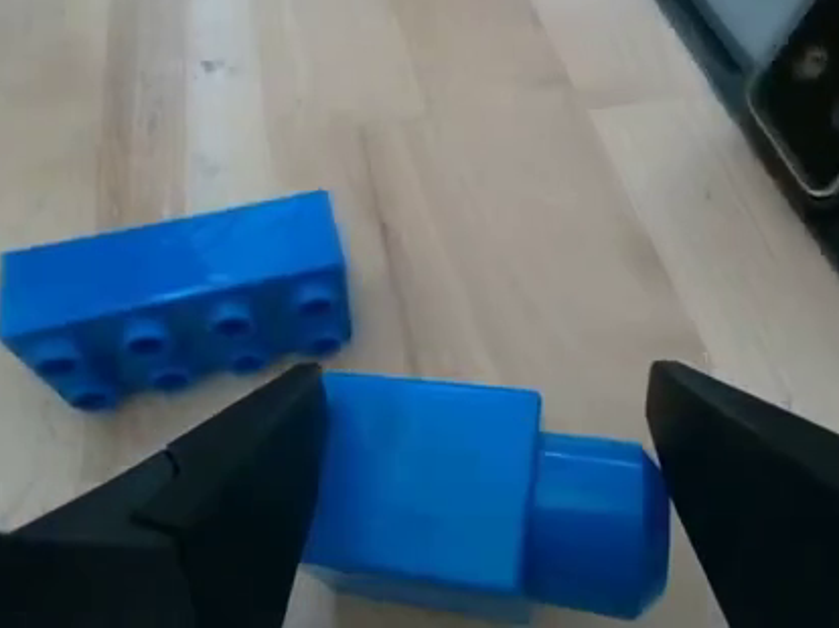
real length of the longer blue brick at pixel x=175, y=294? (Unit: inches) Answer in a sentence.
End to end, the longer blue brick at pixel x=175, y=294 spans about 2.4 in.
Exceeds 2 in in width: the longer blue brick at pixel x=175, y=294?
No
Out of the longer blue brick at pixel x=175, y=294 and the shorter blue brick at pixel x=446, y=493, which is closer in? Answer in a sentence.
For the longer blue brick at pixel x=175, y=294 versus the shorter blue brick at pixel x=446, y=493, closer to the camera is the shorter blue brick.
